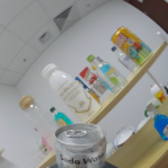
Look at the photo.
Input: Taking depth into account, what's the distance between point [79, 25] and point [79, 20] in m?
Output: 0.17 m
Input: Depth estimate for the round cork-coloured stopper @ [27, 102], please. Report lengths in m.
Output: 0.24 m
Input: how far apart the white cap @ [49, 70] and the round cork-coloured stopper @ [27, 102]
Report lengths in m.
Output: 0.09 m
